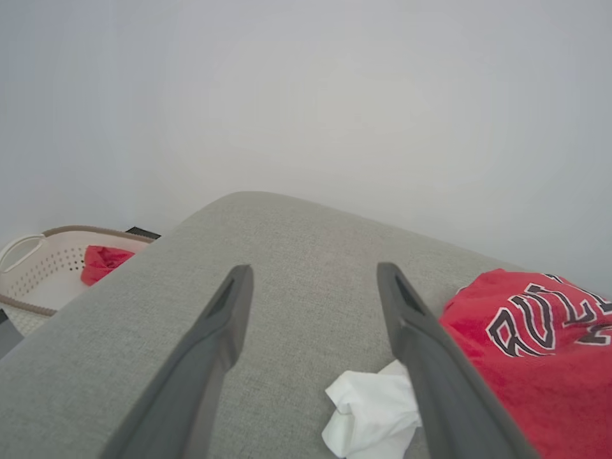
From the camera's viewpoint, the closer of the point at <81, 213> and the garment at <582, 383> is the garment at <582, 383>.
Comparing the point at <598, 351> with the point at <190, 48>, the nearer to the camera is the point at <598, 351>.
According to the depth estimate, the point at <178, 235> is 407mm from the camera.
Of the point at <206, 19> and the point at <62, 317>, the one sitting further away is the point at <206, 19>.
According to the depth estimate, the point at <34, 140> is 589mm from the camera.
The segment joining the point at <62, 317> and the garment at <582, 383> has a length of 404mm.
